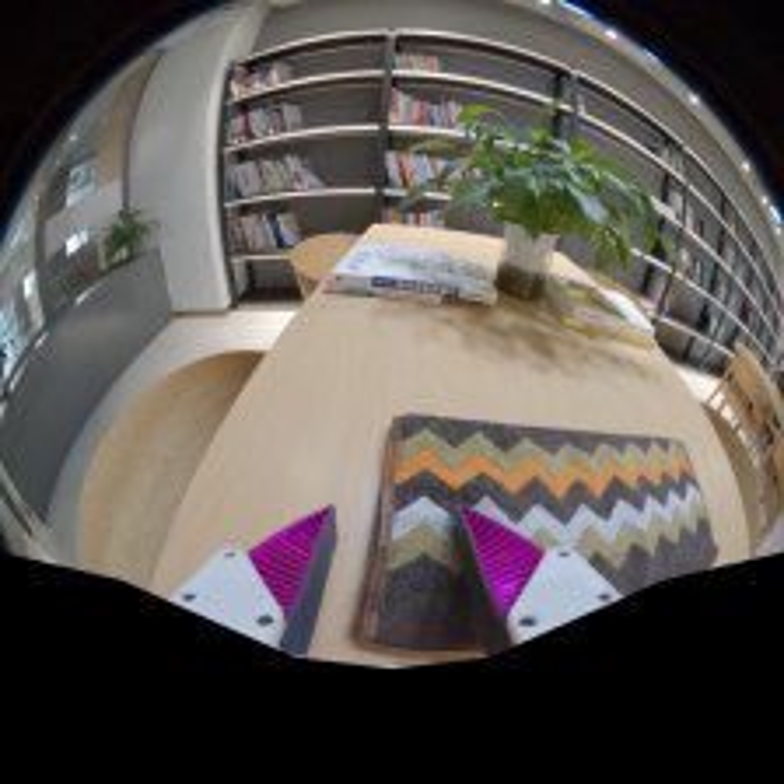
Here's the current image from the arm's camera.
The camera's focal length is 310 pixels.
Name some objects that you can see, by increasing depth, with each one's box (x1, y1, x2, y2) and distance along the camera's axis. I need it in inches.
folded zigzag patterned cloth: [357, 416, 718, 651], 7.1 in
potted green plant: [399, 98, 682, 301], 10.7 in
stacked book: [546, 276, 654, 346], 16.6 in
stacked book: [326, 245, 497, 304], 18.1 in
wooden chair: [290, 234, 360, 298], 30.5 in
stacked book: [385, 150, 480, 189], 56.8 in
stacked book: [228, 154, 322, 200], 57.1 in
stacked book: [382, 206, 444, 228], 64.3 in
stacked book: [231, 210, 301, 256], 69.1 in

